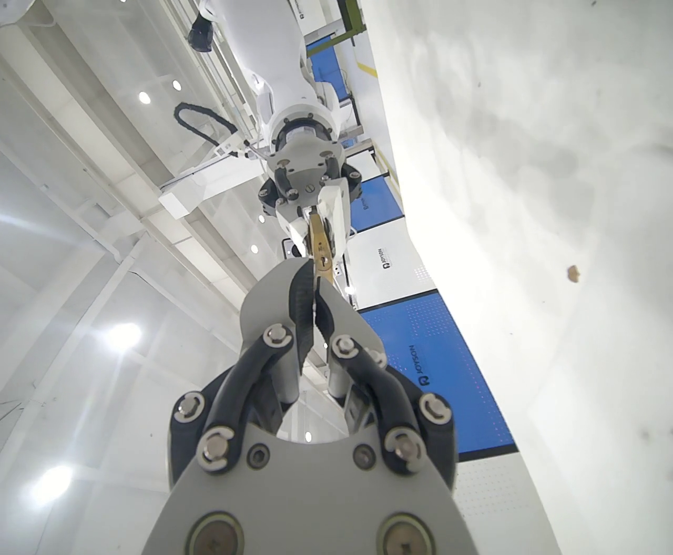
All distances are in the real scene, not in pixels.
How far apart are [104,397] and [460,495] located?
3348 mm

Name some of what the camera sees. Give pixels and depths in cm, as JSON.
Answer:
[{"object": "lock", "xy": [318, 239], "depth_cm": 16.3}, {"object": "small brown crumb", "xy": [574, 273], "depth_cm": 16.4}]

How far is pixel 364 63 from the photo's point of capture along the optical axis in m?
3.335

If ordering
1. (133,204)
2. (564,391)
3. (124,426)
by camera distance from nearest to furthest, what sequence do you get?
(564,391) < (124,426) < (133,204)

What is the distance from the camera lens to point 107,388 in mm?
2575

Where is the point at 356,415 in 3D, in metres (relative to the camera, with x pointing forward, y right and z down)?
(0.083, 0.013, 0.045)

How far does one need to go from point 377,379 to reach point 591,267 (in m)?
0.173

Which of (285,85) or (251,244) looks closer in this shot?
(285,85)

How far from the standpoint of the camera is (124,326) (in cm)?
288.6

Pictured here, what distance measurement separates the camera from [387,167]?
4267mm

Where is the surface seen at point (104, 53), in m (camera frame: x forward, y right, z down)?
(3.067, -2.942, -3.131)

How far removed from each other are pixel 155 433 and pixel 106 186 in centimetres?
320.1

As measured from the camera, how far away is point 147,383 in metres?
2.967

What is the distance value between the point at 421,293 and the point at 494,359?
2376 millimetres

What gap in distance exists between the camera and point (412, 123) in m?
0.420

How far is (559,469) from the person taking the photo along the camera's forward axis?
0.239 metres

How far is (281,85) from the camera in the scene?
0.272 meters

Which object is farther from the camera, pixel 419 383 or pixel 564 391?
pixel 419 383
